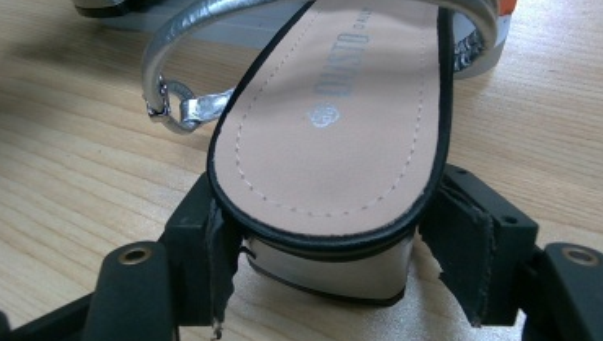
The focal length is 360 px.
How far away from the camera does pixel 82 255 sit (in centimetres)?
13.1

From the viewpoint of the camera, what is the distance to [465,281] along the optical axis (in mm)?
75

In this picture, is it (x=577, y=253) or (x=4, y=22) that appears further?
(x=4, y=22)

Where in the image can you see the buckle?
[178, 108]

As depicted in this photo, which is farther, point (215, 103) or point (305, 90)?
point (215, 103)

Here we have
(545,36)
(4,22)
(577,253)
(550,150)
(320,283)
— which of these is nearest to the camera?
(577,253)

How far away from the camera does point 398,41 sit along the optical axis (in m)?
0.10

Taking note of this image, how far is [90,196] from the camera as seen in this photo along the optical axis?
14.6 centimetres

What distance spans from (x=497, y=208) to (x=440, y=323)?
48 mm

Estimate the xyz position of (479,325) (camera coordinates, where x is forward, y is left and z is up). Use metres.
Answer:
(0.072, -0.036, -0.031)

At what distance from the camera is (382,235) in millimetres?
66

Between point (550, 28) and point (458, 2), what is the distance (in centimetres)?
11.9

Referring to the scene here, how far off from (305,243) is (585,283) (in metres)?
0.05

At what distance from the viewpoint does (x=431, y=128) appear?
0.08 meters

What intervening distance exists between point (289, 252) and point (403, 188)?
2.6cm

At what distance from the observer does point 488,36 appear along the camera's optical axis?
0.08 metres

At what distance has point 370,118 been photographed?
82 mm

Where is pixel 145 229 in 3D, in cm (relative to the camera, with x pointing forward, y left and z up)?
(13.3, 5.8, -2.2)

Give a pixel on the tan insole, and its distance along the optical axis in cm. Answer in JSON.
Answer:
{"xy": [341, 119], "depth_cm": 8.3}
